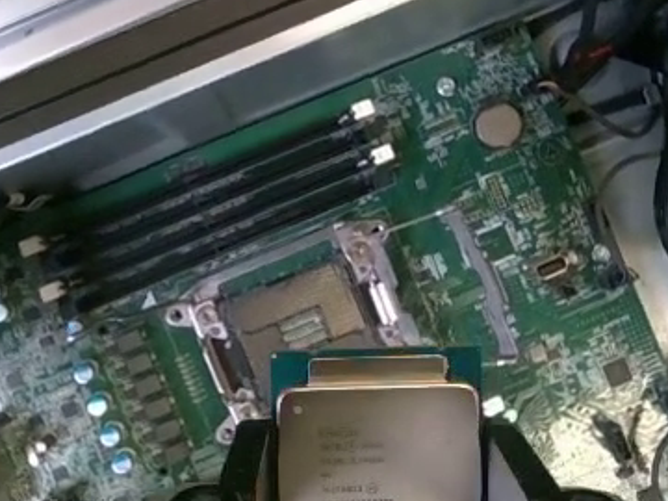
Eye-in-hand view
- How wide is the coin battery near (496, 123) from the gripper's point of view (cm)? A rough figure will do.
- 2 centimeters.
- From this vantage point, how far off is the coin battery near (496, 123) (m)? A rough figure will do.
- 0.32 meters.
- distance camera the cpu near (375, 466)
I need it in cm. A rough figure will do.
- 14 centimeters.
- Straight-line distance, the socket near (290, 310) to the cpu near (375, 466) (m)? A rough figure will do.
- 0.18 meters.
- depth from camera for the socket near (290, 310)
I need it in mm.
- 315 millimeters.
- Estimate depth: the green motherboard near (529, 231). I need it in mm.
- 327 millimeters.
